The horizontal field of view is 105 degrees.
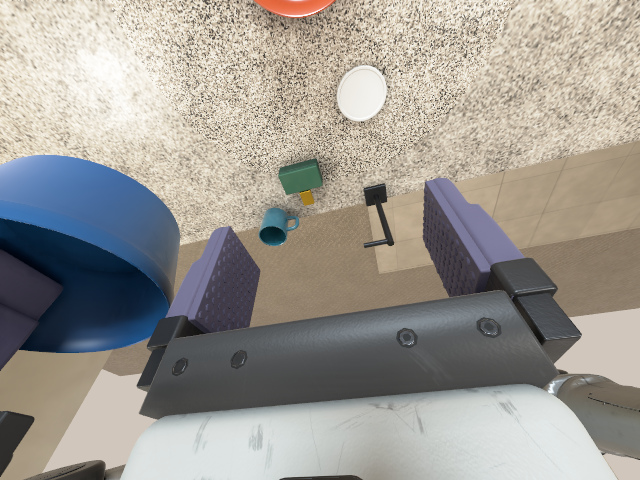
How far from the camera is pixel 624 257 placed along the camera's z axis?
7.751ft

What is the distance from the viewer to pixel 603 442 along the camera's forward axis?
11.82 inches

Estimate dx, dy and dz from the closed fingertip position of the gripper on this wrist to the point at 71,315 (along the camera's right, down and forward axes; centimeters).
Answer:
(-14.9, 4.8, 1.3)

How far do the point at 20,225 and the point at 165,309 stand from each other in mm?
88

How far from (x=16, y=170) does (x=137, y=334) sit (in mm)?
94

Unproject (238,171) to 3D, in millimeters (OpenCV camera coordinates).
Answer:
(-213, -179, 649)

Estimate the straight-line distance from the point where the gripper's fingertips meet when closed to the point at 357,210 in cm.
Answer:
182.4

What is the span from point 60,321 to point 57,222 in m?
0.10

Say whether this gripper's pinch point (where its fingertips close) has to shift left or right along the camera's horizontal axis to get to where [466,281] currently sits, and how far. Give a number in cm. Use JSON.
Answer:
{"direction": "right", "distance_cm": 4.5}

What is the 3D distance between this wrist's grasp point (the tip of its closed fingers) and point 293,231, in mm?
1940

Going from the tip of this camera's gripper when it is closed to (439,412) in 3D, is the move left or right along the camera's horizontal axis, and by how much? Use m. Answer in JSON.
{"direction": "right", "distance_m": 0.017}

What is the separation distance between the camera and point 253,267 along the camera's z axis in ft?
0.47

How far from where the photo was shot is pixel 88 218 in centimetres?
9.3

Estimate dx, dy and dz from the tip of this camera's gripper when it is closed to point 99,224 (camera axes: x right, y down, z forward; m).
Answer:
(-0.089, -0.002, -0.036)

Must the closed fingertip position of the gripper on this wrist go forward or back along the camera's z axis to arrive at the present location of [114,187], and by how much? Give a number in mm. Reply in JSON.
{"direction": "back", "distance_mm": 18}

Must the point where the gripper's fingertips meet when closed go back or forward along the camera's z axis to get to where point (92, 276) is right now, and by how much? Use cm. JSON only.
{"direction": "forward", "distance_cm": 2.9}

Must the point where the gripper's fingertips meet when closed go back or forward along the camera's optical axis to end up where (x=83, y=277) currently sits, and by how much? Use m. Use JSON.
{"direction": "forward", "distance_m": 0.026}

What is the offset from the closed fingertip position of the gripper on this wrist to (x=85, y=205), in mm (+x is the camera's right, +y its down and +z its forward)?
(-96, -9, -35)

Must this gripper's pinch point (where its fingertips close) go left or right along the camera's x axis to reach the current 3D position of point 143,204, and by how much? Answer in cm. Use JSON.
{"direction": "left", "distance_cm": 9.1}

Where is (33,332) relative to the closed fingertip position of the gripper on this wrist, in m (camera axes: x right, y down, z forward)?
(-0.157, 0.053, 0.000)
